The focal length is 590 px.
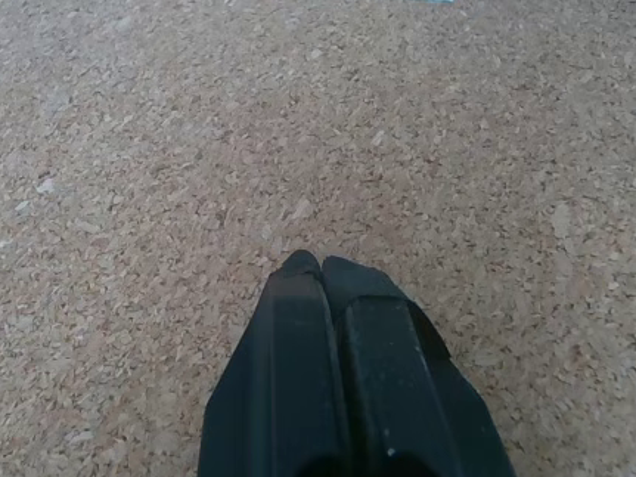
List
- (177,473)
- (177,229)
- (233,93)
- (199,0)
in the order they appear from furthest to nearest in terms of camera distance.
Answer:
1. (199,0)
2. (233,93)
3. (177,229)
4. (177,473)

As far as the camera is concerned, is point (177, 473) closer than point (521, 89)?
Yes

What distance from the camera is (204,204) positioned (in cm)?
12.3

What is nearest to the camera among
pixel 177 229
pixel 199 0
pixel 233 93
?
pixel 177 229

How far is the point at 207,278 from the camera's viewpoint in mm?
112

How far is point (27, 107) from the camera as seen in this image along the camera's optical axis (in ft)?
0.493

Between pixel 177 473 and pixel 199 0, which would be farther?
pixel 199 0

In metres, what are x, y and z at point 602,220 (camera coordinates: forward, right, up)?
(0.112, 0.053, 0.003)

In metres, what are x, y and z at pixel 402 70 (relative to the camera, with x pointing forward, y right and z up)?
(0.144, 0.020, 0.041)

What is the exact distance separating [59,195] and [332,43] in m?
0.080

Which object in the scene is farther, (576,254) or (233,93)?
(233,93)

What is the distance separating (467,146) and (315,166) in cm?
3.3

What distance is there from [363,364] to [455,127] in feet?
0.254

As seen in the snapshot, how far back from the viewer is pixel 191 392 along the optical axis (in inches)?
3.85

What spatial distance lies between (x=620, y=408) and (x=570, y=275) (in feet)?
0.079

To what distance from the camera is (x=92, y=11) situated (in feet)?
0.582

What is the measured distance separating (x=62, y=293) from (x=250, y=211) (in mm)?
41

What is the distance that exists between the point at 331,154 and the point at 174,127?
0.131 ft

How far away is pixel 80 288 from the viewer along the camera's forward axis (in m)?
0.112

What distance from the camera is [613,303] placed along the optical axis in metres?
0.102

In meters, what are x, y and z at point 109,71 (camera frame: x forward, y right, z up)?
(0.156, -0.058, 0.047)

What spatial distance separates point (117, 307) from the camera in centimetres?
10.9

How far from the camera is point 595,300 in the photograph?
0.102m
